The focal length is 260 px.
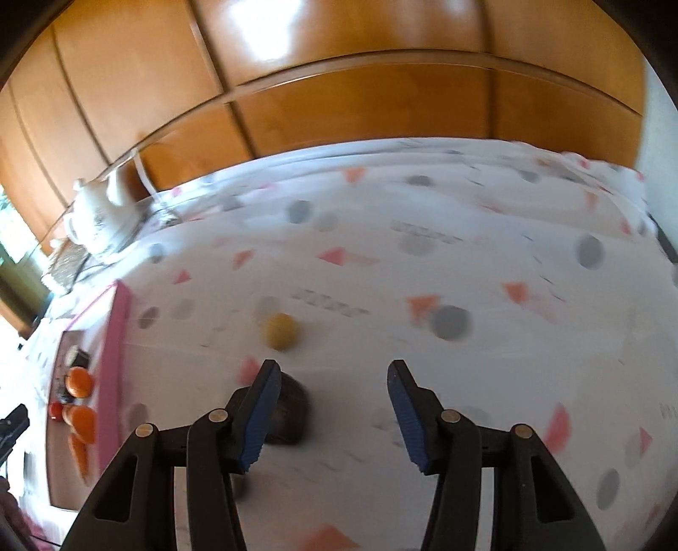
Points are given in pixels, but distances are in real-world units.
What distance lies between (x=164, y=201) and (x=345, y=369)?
0.491 metres

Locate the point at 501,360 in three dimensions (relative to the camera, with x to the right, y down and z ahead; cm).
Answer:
(11.4, 4.4, 14.6)

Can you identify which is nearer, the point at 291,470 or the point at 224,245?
the point at 291,470

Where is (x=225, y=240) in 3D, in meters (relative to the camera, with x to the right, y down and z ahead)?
(-0.130, -0.066, 0.293)

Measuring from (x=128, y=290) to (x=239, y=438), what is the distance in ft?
1.104

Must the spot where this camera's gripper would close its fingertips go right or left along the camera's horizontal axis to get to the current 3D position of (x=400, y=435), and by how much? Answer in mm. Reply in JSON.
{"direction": "right", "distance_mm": 39}

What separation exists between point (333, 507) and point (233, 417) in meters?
0.098

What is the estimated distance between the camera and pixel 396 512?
10.5 cm

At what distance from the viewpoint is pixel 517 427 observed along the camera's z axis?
6.1cm

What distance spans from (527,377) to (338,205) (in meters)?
0.241

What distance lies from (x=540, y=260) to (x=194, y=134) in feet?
1.710

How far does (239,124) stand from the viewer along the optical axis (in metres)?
0.334

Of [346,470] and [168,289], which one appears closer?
[346,470]

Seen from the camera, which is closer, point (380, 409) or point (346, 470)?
point (346, 470)

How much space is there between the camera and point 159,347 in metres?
0.215

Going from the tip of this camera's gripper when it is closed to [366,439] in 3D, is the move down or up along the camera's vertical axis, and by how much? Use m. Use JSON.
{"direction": "down", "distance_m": 0.050}

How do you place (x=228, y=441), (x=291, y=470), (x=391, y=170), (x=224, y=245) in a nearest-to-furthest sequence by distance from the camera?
(x=228, y=441) < (x=291, y=470) < (x=391, y=170) < (x=224, y=245)

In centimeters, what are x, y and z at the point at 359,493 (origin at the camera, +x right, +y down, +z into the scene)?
(1.6, 11.4, 11.8)

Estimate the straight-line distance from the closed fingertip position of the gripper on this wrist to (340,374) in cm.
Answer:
4.4

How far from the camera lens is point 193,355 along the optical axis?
0.664 feet

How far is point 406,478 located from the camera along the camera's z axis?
11.9 centimetres

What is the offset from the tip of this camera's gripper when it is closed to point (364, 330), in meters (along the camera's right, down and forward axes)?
(0.022, -0.011, 0.057)

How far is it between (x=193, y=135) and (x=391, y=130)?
13.12 inches

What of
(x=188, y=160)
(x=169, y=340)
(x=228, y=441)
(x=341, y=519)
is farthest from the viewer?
(x=188, y=160)

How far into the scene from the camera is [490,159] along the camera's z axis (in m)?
0.280

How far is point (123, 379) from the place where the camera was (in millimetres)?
198

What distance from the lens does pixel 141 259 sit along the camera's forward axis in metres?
0.310
